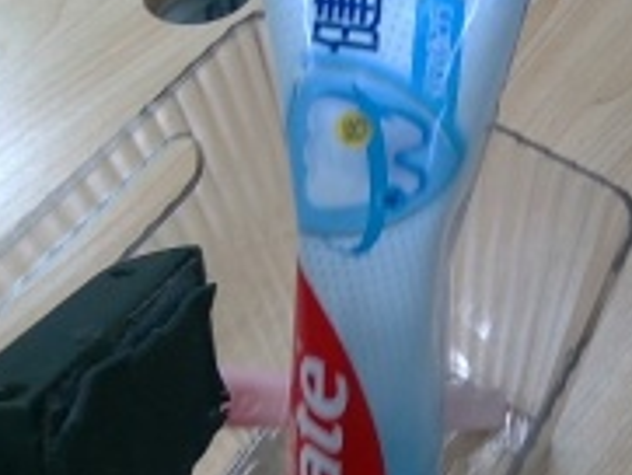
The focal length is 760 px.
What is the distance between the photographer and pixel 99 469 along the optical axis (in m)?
0.076

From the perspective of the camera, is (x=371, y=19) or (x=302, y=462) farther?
(x=302, y=462)

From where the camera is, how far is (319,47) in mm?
122

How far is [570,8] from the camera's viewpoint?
1.082 feet

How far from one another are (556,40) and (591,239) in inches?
7.89

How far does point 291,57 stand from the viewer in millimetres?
125

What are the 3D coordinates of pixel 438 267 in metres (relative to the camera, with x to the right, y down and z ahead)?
(0.021, 0.005, 0.129)

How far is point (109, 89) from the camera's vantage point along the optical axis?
1.104 feet

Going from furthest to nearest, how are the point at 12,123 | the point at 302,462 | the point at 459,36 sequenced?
1. the point at 12,123
2. the point at 302,462
3. the point at 459,36

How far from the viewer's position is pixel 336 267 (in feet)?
0.409

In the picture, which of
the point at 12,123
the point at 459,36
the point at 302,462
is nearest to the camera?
the point at 459,36

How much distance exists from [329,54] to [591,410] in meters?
0.151

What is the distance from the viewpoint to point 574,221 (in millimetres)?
146

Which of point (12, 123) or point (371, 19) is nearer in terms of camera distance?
point (371, 19)

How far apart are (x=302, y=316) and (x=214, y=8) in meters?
0.273

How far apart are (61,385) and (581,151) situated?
24.6cm

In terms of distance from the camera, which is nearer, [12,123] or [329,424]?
[329,424]

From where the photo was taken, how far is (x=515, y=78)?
30.9 cm

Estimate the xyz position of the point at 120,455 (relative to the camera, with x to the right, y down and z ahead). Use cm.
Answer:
(-1.9, 2.2, 7.9)

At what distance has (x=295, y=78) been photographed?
0.124 metres

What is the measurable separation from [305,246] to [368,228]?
0.037ft

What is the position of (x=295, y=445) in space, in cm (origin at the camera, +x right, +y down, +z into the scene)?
(-0.4, 3.8, 14.1)
